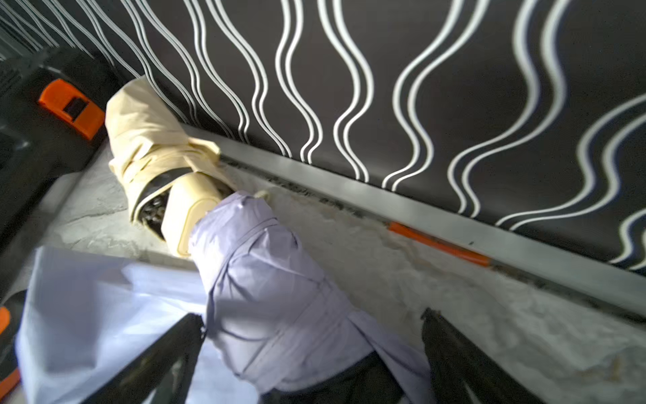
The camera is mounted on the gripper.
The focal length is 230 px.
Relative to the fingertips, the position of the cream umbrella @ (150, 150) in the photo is higher.
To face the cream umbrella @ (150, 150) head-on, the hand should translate 12.0 cm left and 4.3 cm up.
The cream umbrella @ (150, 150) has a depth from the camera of 16.5 cm.
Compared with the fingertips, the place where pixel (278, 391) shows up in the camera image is lower.
